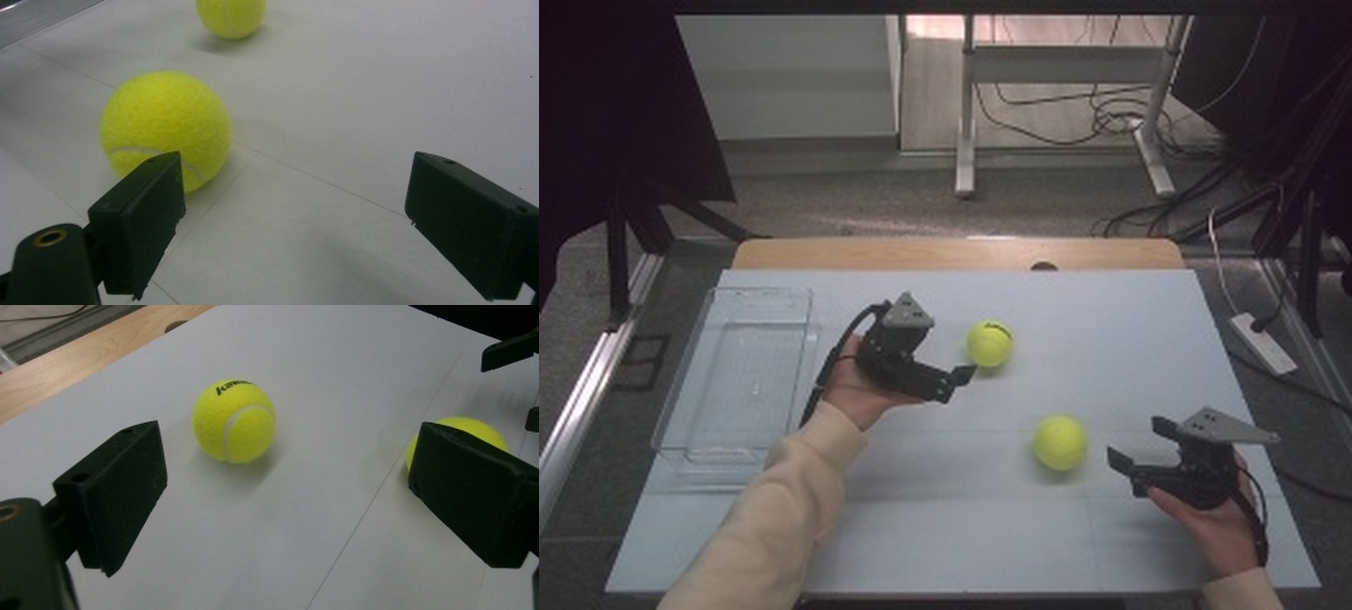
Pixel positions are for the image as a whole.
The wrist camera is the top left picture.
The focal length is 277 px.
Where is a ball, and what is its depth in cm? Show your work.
Pixel: (167, 130)
Edge pixels: (103, 114), (231, 143)
Span in the image = √((231 - 103)² + (143 - 114)²) = 131 px
Actual span ≈ 6.3 cm
Distance = focal length · actual span / span in the image = 277 · 6.3 / 131 = 13.3 cm
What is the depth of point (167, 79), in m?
0.133
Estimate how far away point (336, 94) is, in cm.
20.7
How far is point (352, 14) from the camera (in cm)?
28.9
